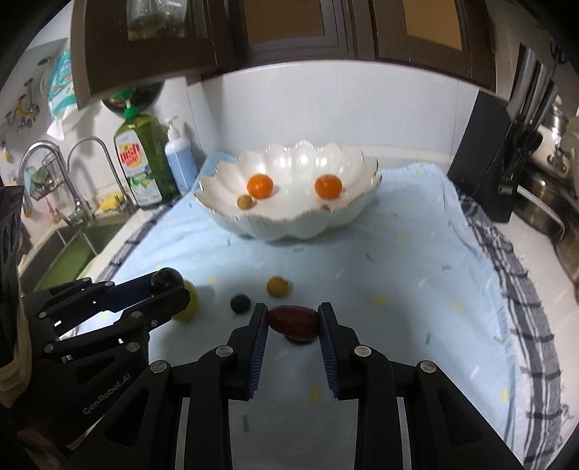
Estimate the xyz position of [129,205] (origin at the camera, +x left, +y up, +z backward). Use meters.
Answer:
(0.427, 0.113, -0.465)

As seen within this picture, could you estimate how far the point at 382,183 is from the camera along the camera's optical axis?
38.6 cm

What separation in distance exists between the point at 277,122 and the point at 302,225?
297 millimetres

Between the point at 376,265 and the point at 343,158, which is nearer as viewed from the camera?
the point at 376,265

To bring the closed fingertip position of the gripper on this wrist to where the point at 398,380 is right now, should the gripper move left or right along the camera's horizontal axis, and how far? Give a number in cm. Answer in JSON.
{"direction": "right", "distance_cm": 3.6}

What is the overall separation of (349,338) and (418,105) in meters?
0.477

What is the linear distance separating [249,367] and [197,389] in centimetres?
2.1

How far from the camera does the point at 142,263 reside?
29.1 centimetres

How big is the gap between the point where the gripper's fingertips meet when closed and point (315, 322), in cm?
2.3

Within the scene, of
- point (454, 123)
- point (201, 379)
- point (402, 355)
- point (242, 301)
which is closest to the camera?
point (201, 379)

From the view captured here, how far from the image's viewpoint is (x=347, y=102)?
362mm

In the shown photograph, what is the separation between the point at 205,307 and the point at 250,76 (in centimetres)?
42.3

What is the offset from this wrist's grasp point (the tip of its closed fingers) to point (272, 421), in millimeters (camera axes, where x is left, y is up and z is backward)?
(16, -98, -6)

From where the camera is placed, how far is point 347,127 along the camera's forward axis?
1.310 ft

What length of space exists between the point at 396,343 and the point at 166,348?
0.226 meters

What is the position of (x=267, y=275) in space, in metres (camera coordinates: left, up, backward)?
(0.028, -0.031, -0.253)

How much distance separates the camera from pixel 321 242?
0.285m

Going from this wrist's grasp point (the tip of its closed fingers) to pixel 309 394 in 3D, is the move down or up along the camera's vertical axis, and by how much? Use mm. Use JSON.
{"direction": "down", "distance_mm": 80}

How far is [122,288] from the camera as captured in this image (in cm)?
12.3

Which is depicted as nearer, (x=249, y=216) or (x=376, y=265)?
(x=249, y=216)

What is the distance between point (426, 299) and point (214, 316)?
0.225m

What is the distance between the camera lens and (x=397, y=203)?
336 mm

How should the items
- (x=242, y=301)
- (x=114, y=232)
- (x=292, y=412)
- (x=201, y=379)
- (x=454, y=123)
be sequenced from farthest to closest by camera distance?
1. (x=114, y=232)
2. (x=454, y=123)
3. (x=242, y=301)
4. (x=292, y=412)
5. (x=201, y=379)

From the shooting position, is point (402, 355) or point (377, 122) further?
point (377, 122)

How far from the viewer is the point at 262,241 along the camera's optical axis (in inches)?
11.83

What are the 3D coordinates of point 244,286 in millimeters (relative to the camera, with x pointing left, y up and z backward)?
(53, -43, -245)

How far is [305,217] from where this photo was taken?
0.727 feet
